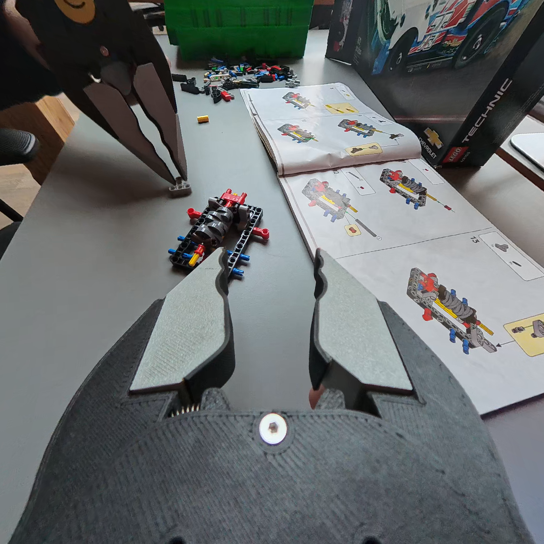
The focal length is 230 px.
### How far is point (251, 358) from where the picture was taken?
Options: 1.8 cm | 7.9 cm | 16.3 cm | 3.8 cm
16.3 cm

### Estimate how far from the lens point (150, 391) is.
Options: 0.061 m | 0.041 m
0.061 m

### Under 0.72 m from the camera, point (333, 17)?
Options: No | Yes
Yes

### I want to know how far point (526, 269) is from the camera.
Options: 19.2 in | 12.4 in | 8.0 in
8.0 in

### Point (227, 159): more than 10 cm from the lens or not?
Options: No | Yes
Yes

